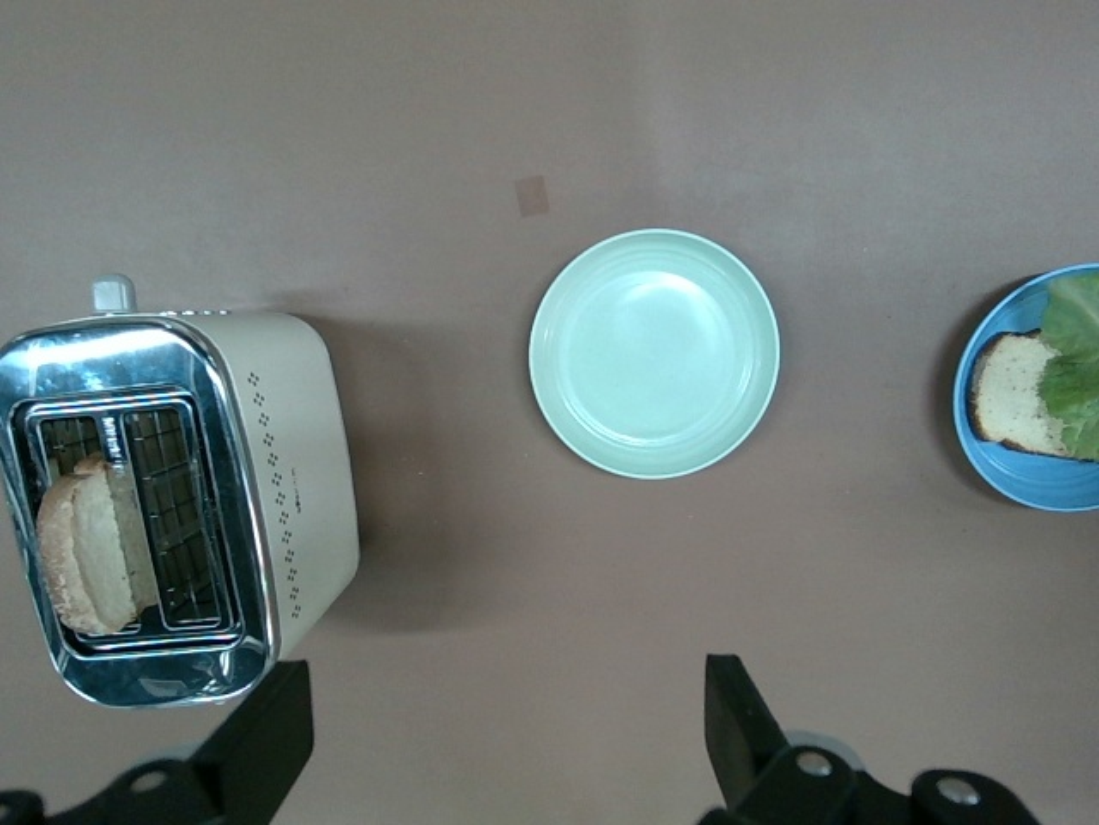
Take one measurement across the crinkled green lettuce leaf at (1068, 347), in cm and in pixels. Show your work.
Actual size ≈ 13.8 cm
Edge pixels: (1068, 277), (1068, 451)
Apparent size = 451 − 277 = 174 px
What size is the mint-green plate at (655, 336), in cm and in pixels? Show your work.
Actual size ≈ 19.9 cm
Edge pixels: (566, 443), (743, 265)
Apparent size = √((743 − 566)² + (443 − 265)²) = 251 px
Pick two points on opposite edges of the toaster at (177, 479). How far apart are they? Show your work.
Actual size ≈ 24.7 cm
Edge pixels: (150, 314), (215, 701)
Apparent size = √((215 − 150)² + (701 − 314)²) = 392 px
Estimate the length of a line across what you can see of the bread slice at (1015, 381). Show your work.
Actual size ≈ 9.5 cm
Edge pixels: (1013, 333), (1019, 450)
Apparent size = √((1019 − 1013)² + (450 − 333)²) = 117 px
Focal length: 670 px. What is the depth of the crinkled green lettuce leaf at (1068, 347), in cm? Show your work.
Depth = focal length × actual size / apparent size = 670 × 13.8 / 174 = 53.1 cm
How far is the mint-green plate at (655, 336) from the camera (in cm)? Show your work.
Depth = focal length × actual size / apparent size = 670 × 19.9 / 251 = 53.1 cm
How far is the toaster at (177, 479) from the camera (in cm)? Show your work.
Depth = focal length × actual size / apparent size = 670 × 24.7 / 392 = 42.2 cm
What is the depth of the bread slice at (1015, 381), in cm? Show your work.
Depth = focal length × actual size / apparent size = 670 × 9.5 / 117 = 54.4 cm
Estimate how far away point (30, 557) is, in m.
0.406
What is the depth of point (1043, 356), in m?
0.526
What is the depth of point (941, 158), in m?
0.520
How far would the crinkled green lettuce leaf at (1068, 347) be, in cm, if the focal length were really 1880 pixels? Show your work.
Depth = focal length × actual size / apparent size = 1880 × 13.8 / 174 = 149.1 cm
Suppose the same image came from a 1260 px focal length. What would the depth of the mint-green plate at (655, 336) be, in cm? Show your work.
Depth = focal length × actual size / apparent size = 1260 × 19.9 / 251 = 99.9 cm
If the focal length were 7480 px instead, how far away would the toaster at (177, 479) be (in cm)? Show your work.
Depth = focal length × actual size / apparent size = 7480 × 24.7 / 392 = 471.3 cm
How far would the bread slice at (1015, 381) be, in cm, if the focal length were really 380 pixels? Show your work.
Depth = focal length × actual size / apparent size = 380 × 9.5 / 117 = 30.9 cm
